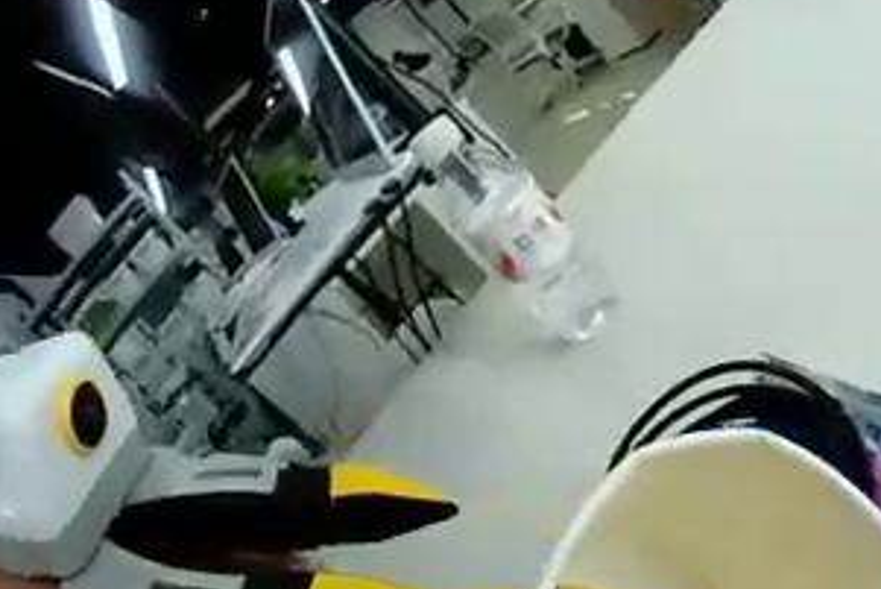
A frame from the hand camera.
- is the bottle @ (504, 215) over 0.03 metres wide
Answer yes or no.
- yes
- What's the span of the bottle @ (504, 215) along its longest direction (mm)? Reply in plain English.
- The longest visible dimension of the bottle @ (504, 215) is 170 millimetres.
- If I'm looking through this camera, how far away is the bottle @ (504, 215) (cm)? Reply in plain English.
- From the lens, the bottle @ (504, 215) is about 37.4 centimetres away.
